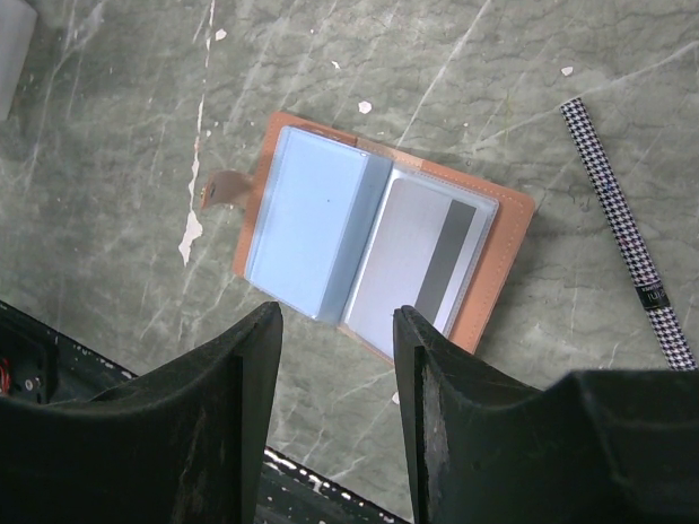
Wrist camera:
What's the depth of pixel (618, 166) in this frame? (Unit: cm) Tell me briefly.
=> Looking through the camera, pixel (618, 166) is about 18.7 centimeters away.
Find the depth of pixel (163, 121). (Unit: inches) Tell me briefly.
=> The depth of pixel (163, 121) is 11.9 inches.
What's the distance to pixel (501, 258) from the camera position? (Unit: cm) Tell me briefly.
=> The distance between the lens and pixel (501, 258) is 19.1 centimeters.
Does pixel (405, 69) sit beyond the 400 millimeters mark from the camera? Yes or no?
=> No
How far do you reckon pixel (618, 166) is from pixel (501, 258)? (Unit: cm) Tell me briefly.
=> The vector from pixel (618, 166) to pixel (501, 258) has a length of 6.3 centimeters.
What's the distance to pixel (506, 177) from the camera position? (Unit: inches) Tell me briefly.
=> Pixel (506, 177) is at a depth of 8.2 inches.
